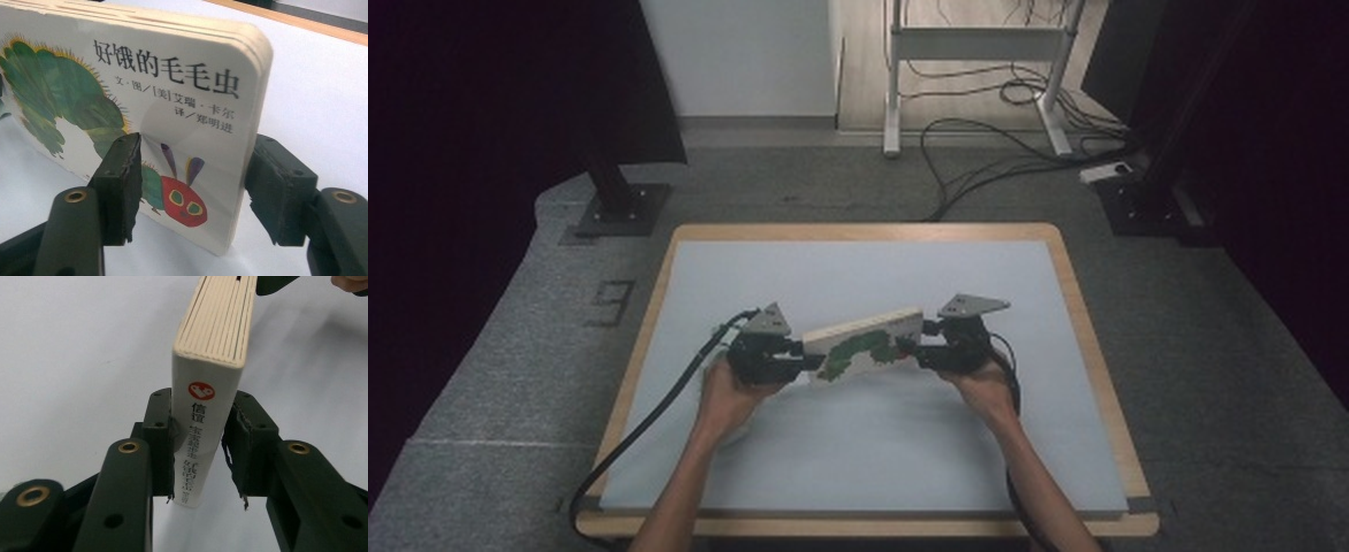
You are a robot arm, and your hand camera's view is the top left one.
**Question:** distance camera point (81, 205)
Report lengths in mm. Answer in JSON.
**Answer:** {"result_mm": 60}

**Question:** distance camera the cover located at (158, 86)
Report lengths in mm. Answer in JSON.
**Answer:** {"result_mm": 74}

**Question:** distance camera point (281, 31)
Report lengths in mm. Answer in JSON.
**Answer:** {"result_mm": 313}

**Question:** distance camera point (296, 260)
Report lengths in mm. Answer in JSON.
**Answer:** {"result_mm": 142}

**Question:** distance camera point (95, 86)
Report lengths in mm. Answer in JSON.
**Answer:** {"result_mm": 90}

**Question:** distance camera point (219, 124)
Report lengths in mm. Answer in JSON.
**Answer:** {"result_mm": 71}

